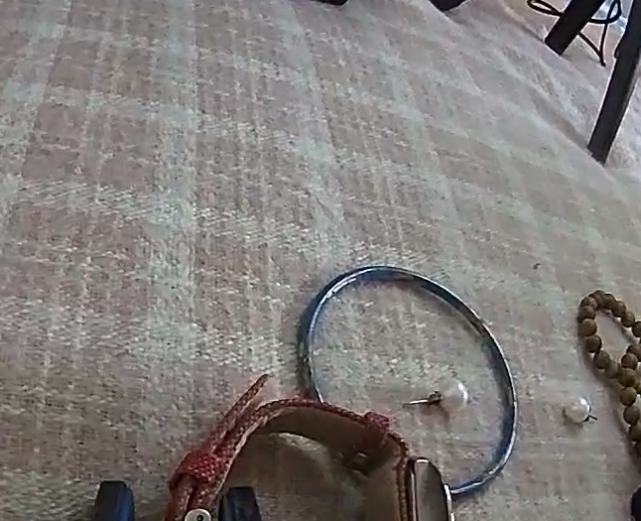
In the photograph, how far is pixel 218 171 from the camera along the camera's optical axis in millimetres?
180

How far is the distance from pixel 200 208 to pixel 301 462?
0.075m

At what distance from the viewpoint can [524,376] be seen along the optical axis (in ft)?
0.611

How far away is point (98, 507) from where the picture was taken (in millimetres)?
97

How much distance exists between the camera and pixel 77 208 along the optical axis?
0.150 meters

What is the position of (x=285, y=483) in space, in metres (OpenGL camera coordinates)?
(-0.007, -0.050, -0.131)

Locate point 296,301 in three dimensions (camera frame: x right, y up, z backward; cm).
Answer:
(-0.6, -1.1, -16.4)

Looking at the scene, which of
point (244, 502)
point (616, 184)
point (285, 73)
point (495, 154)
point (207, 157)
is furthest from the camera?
point (616, 184)

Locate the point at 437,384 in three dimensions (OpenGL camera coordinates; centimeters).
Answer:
(3.4, -3.3, -16.8)

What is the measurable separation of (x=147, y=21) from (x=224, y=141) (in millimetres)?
70

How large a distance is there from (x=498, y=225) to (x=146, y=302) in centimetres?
14.1

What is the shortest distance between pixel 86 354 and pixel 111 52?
118 mm

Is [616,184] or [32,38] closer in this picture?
[32,38]

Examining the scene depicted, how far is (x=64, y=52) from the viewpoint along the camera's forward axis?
0.611 ft

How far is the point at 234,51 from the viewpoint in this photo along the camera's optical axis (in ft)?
0.734

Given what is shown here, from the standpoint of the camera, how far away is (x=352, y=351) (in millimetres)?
162

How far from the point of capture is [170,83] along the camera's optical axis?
0.196 meters

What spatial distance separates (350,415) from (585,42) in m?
0.465

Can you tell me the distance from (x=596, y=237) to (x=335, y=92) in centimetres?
13.4

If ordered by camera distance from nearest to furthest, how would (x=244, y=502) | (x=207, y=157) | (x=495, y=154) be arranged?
1. (x=244, y=502)
2. (x=207, y=157)
3. (x=495, y=154)

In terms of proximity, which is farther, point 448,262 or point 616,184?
point 616,184

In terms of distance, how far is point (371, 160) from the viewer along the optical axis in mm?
216

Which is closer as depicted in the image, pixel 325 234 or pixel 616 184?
pixel 325 234
